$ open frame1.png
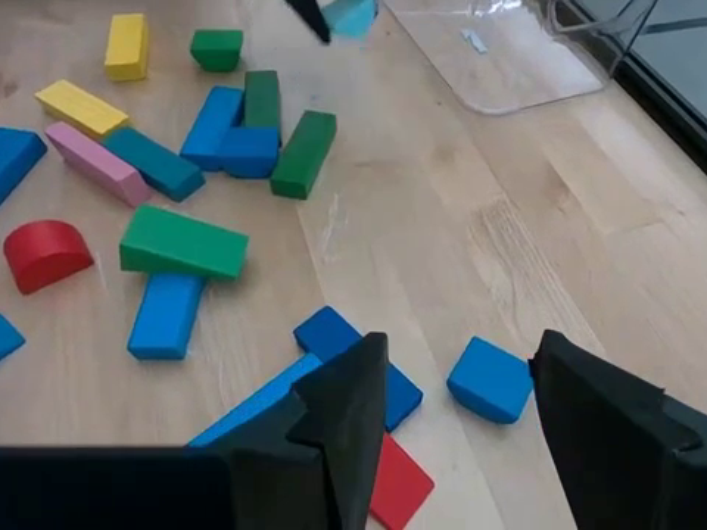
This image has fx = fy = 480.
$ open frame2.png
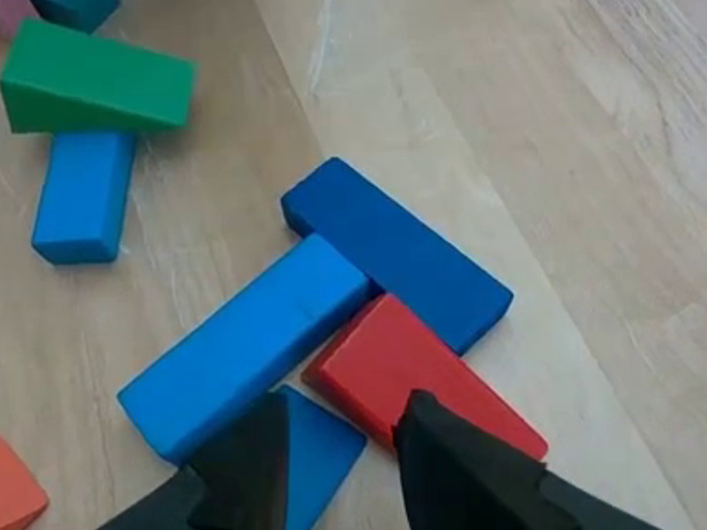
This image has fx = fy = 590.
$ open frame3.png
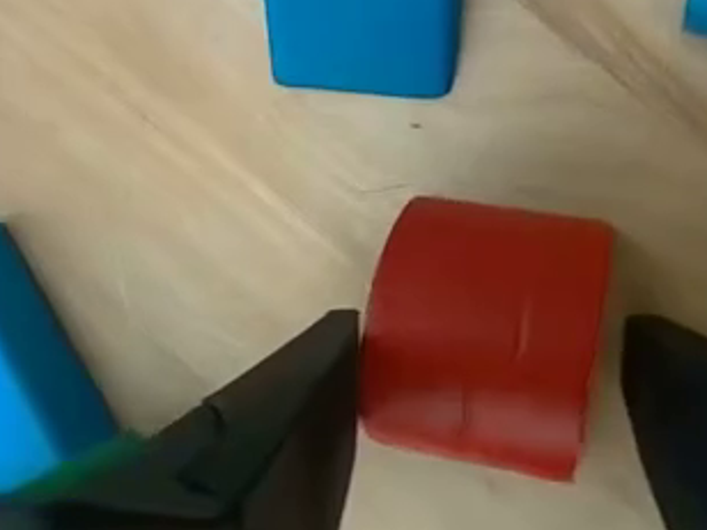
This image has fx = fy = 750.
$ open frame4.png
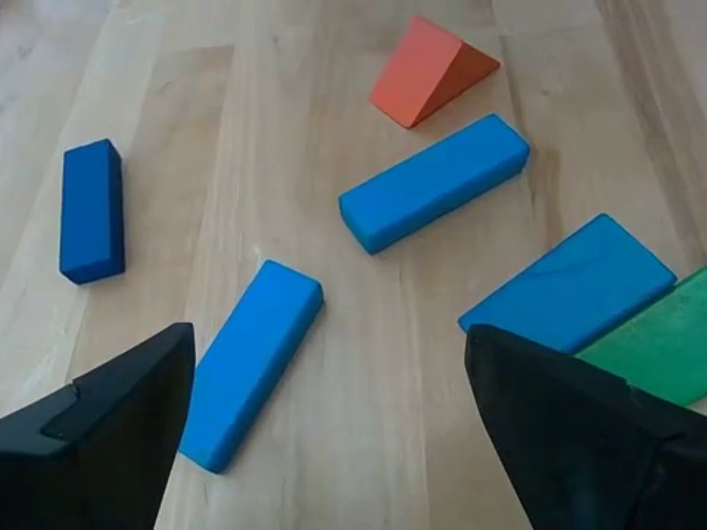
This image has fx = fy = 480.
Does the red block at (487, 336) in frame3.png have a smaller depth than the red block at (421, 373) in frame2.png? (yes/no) yes
